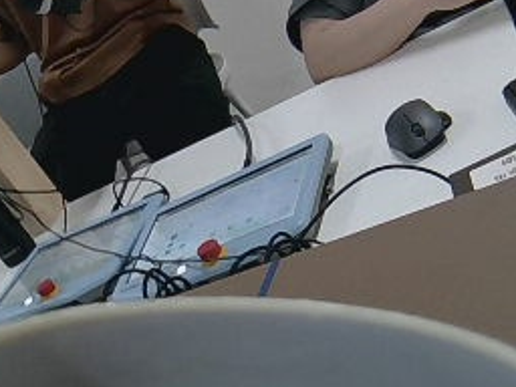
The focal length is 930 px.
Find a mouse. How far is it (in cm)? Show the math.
Position in the image: (416, 125)
Endpoints: (395, 149), (435, 109)
Size in the image = sqrt((435 - 395)^2 + (149 - 109)^2) = 57 px
Physical size ≈ 6.3 cm
Depth = focal length * physical size / size in the image = 930 * 6.3 / 57 = 102.8 cm
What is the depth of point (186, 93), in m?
1.969
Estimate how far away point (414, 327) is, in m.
0.126
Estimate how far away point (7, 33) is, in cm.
212.9
